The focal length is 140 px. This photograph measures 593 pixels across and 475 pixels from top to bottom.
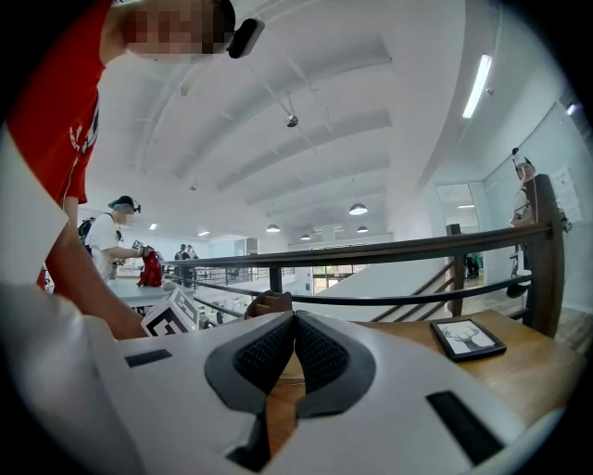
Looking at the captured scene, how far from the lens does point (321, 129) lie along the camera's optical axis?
2.809 m

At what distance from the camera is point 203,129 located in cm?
224.8

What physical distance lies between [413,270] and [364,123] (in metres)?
3.264

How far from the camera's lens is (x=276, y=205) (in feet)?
20.467

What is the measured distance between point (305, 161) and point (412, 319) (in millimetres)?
4322

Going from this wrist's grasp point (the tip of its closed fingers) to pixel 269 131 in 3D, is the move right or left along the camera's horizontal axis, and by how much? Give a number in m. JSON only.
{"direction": "left", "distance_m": 0.633}

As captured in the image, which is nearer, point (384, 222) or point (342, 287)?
point (342, 287)

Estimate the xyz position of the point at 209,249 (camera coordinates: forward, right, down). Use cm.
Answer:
(641.6, -439.9, 53.8)

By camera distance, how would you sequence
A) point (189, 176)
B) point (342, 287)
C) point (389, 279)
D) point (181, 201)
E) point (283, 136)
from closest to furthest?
point (389, 279)
point (342, 287)
point (283, 136)
point (189, 176)
point (181, 201)

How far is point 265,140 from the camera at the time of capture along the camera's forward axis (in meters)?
3.020

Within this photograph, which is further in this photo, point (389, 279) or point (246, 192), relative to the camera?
point (246, 192)

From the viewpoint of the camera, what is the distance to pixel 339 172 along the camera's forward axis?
436.3cm

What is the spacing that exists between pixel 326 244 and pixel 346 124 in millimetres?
5477

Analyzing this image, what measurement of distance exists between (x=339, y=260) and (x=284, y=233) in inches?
268.16

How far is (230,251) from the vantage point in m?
6.709

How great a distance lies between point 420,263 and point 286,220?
20.169 feet

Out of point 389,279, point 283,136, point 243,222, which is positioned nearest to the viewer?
point 389,279

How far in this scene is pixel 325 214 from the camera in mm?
6931

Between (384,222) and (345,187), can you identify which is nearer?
(345,187)

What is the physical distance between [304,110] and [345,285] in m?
3.405

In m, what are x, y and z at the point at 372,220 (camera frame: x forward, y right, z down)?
(6.816, 4.015, -0.956)

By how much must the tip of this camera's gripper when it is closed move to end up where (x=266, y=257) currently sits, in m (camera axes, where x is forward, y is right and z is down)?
(0.625, -0.155, 0.048)

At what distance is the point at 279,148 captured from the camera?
337.4cm

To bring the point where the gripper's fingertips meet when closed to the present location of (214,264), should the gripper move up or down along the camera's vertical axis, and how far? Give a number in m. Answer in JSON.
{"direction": "down", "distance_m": 0.154}

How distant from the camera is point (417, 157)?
179.9cm

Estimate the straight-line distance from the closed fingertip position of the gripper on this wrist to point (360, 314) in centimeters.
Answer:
195.8

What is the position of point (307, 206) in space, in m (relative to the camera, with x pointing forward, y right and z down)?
(6.204, 0.468, -1.446)
